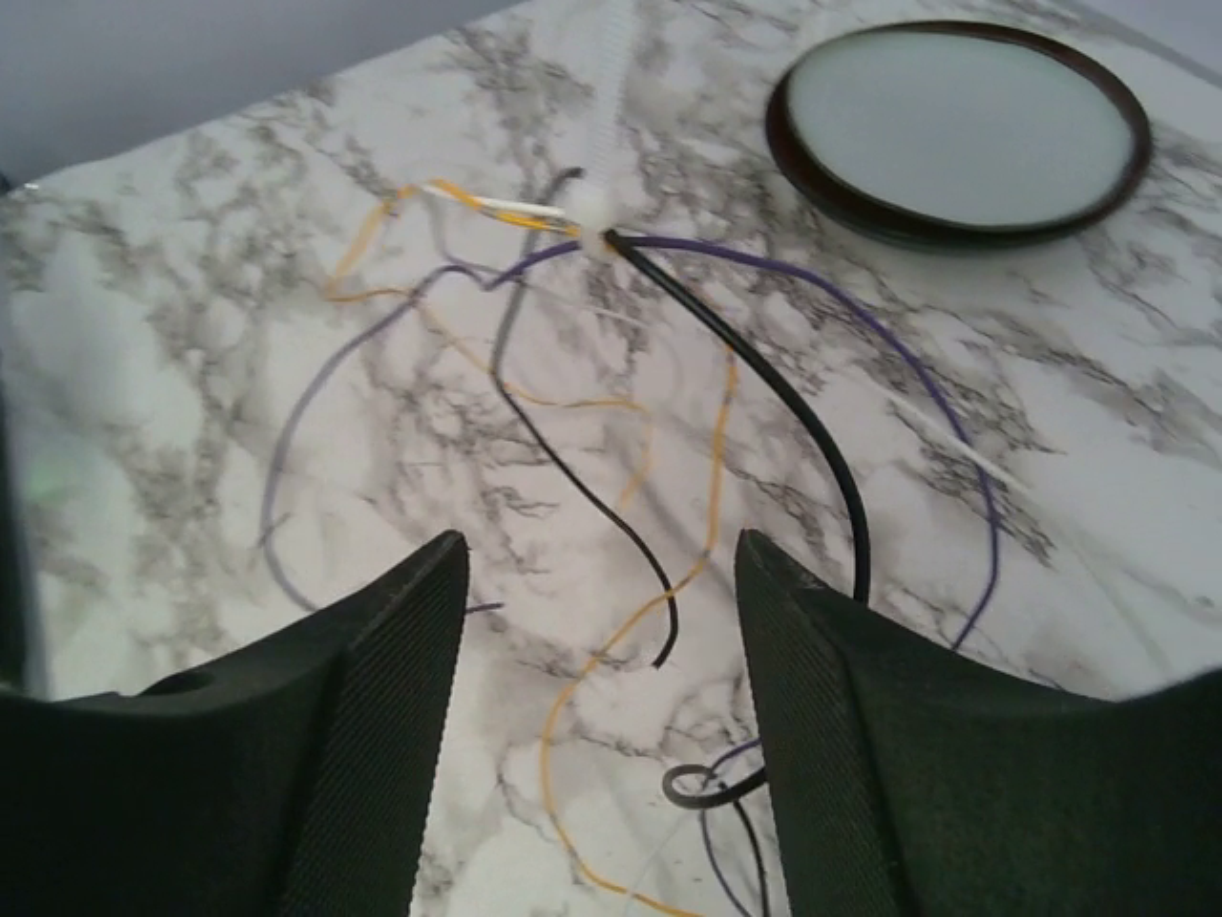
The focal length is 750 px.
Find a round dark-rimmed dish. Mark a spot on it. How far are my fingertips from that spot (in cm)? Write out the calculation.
Where the fingertips would meet: at (586, 553), depth ≈ 14.9 cm
Round dark-rimmed dish: at (863, 211), depth ≈ 38.6 cm
Ahead = object depth − fingertip depth = 38.6 − 14.9 = 23.7 cm
Right of the fingertips ≈ 13.5 cm
Down from the fingertips ≈ -14.8 cm
Total distance = √(ahead² + right² + down²) = √(23.7² + 13.5² + (-14.8)²) = 31.0 cm
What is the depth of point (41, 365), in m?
0.42
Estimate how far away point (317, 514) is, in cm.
34.5
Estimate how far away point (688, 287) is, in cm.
40.2
